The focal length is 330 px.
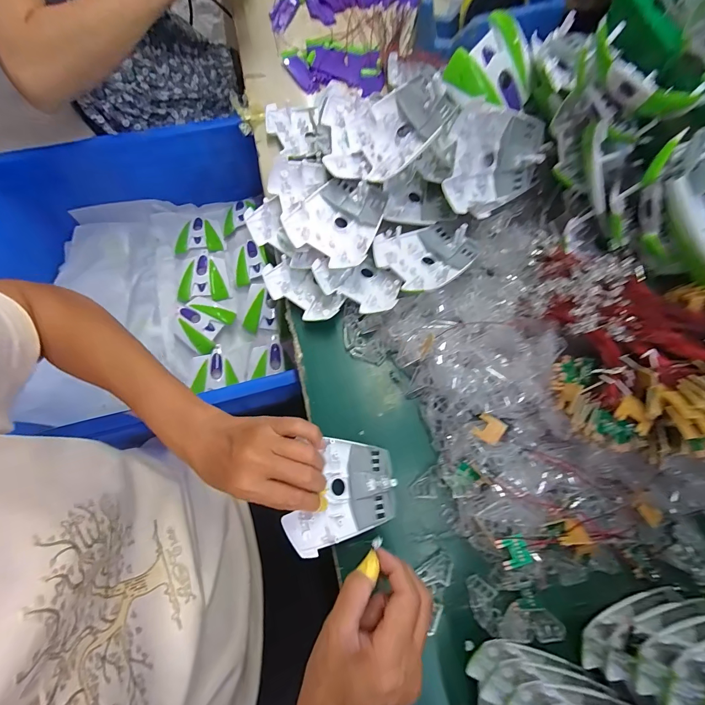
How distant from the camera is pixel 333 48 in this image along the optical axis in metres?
0.534

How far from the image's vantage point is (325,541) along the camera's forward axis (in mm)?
288

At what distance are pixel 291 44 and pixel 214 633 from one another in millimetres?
811

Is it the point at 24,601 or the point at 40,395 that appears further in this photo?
the point at 40,395

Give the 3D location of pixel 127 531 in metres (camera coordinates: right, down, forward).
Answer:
(-0.203, 0.161, 0.293)

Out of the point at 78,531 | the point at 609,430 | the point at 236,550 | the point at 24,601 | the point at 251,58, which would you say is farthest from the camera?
the point at 251,58

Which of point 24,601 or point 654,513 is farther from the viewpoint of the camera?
point 654,513

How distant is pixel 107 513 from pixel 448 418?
0.316 metres

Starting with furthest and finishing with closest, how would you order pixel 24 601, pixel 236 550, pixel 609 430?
pixel 236 550, pixel 609 430, pixel 24 601

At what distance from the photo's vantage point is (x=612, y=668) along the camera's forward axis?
26.7 cm

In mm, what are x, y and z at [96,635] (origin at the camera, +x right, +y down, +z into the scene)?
(-185, 204, 235)

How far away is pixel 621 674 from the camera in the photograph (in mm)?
262

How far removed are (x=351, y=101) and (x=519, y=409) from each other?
0.390m

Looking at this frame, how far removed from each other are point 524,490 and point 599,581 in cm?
11.8

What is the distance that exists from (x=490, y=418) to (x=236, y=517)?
1.075 ft

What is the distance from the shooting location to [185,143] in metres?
0.574

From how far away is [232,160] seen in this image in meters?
0.615

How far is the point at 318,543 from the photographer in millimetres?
286

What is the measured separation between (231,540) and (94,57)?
0.604 metres

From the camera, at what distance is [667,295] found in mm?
288

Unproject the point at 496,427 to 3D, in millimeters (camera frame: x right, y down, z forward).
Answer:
(143, 74, 322)

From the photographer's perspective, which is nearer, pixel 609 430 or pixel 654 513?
pixel 609 430

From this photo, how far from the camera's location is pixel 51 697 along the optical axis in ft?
0.636
